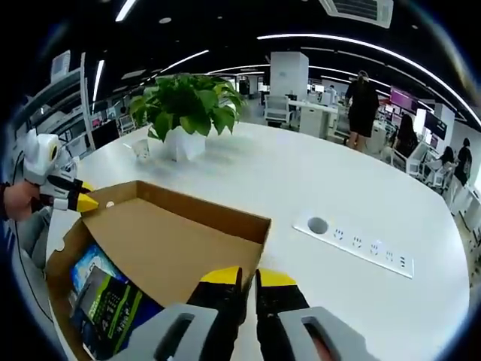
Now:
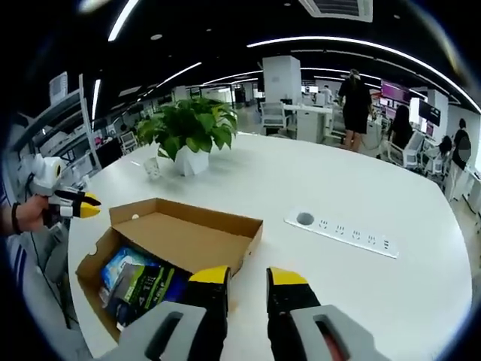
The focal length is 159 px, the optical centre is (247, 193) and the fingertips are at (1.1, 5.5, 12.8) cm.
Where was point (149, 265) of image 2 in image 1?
[116, 277]
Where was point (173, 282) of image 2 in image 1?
[141, 311]
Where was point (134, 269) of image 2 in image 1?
[102, 277]
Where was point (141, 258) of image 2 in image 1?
[109, 264]
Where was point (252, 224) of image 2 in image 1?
[256, 223]
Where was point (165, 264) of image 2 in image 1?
[130, 283]
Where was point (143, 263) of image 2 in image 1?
[111, 272]
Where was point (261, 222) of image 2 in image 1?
[269, 222]
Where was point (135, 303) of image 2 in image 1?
[99, 325]
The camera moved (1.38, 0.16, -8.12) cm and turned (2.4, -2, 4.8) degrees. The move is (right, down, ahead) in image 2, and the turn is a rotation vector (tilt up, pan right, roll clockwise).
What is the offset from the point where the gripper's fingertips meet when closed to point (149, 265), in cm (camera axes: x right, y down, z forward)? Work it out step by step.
In image 1: (116, 277)
Lens distortion: too large to triangulate
Depth by eye ≈ 20.6 cm
Right of the camera ≈ -16.0 cm
Down from the camera ≈ 11.7 cm
Offset = (right, down, depth) - fingertips = (-16.0, 11.7, 20.6) - (1.1, 5.5, 12.8) = (-17.1, 6.2, 7.8) cm
Would the fingertips close on that exact spot? no
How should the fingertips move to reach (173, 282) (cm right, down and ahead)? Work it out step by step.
In image 1: (141, 311)
Lens distortion: too large to triangulate
Depth by eye ≈ 16.9 cm
Right of the camera ≈ -9.7 cm
Down from the camera ≈ 11.6 cm
Offset = (right, down, depth) - fingertips = (-9.7, 11.6, 16.9) - (1.1, 5.5, 12.8) = (-10.8, 6.1, 4.1) cm
Would the fingertips close on that exact spot? no
